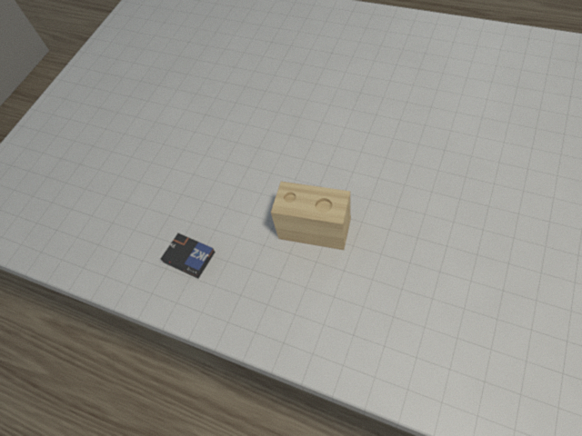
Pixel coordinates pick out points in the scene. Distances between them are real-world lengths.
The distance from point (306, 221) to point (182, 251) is 16.0 cm.
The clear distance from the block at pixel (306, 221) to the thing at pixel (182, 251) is 7.9 cm.
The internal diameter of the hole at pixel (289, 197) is 1.4 cm.
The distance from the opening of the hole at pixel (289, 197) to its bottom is 0.6 cm.
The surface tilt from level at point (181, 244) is 0 deg.
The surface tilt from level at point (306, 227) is 90 deg.
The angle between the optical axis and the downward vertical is 31 deg.
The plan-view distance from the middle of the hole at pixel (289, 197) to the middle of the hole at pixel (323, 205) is 4.0 cm.
